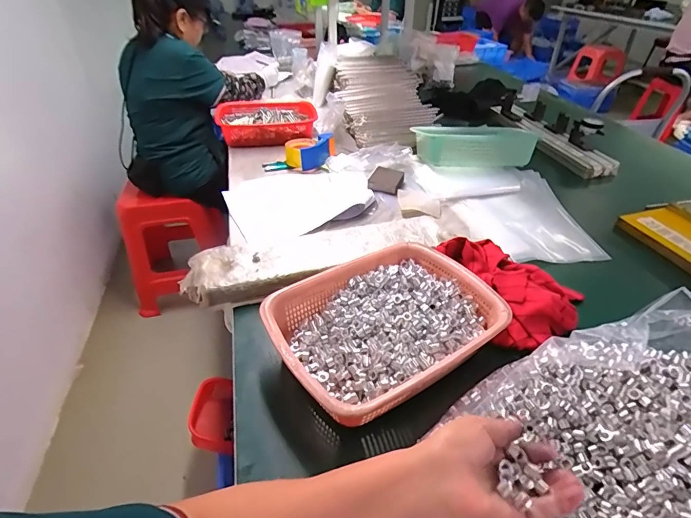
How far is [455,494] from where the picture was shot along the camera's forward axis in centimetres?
29.7

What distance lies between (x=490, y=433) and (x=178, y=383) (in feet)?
5.348

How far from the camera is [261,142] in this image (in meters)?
1.119

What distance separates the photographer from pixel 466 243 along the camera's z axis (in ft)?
2.180

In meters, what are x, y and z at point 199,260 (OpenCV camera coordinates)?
(-0.237, 0.003, 0.645)

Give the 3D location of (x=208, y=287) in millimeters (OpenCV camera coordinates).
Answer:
(-206, 44, 599)

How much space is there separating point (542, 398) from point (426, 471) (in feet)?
0.703

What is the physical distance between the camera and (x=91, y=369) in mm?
1600

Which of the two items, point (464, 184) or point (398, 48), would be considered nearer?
point (464, 184)

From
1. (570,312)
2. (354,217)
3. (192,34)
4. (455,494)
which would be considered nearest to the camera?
(455,494)

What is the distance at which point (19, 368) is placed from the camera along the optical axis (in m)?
1.315

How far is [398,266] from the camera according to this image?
24.22 inches

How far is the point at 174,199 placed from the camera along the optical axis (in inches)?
53.67

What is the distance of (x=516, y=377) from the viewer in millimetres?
476

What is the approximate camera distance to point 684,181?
91.6cm

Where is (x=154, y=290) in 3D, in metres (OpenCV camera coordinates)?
(-0.730, 0.121, 1.516)

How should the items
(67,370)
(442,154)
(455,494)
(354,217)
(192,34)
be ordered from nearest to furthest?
(455,494) → (354,217) → (442,154) → (192,34) → (67,370)

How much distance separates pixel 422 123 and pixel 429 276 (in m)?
0.707

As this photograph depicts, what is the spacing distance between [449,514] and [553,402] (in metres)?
0.213

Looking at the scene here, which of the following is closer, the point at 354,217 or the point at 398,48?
the point at 354,217

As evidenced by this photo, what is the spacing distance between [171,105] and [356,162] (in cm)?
66.7

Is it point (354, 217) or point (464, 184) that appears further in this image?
point (464, 184)

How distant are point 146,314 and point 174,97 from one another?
2.747 ft
